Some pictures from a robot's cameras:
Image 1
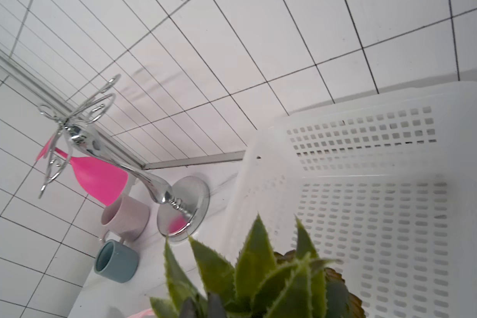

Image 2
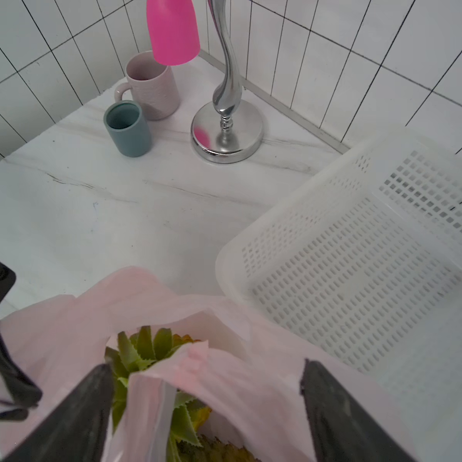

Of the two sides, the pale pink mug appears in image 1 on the left.
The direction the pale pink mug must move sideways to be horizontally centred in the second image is right.
